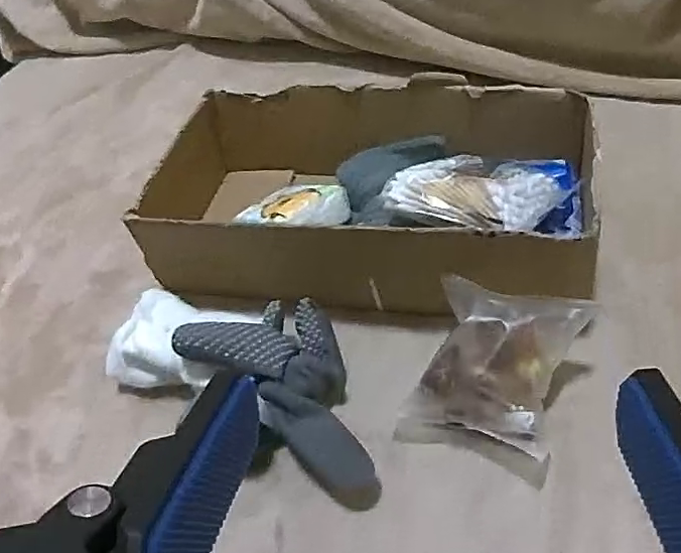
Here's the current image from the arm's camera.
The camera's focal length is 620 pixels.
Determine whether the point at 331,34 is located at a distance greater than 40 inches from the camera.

no

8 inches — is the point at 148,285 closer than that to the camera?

no

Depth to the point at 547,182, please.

12.3 inches

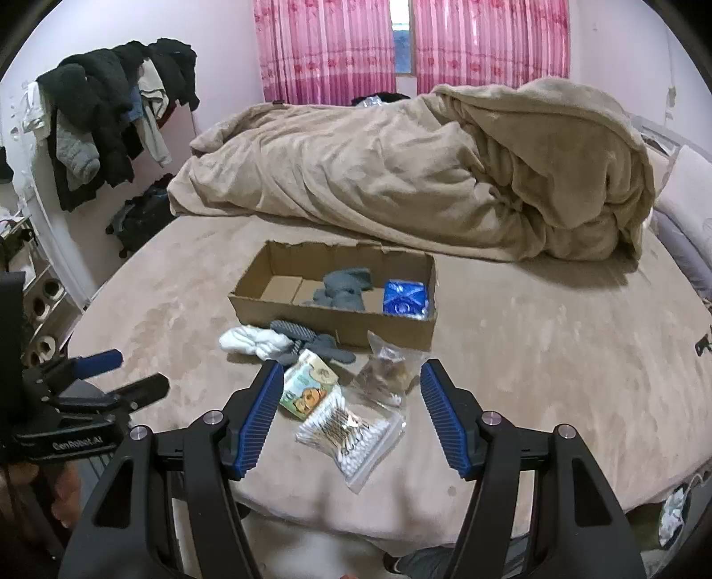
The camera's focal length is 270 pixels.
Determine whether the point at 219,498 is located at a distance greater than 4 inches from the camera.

no

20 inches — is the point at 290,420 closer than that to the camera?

yes

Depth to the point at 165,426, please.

10.2 inches

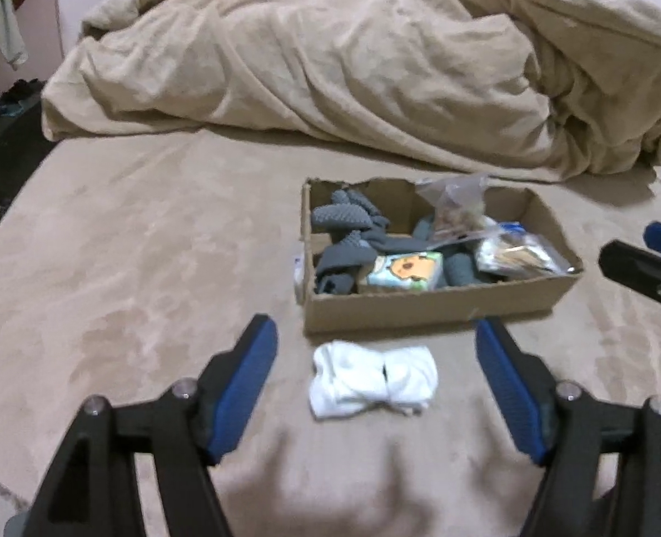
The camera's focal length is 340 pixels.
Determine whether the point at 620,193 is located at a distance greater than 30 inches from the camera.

no

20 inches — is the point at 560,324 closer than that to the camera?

yes

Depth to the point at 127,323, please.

10.6 inches

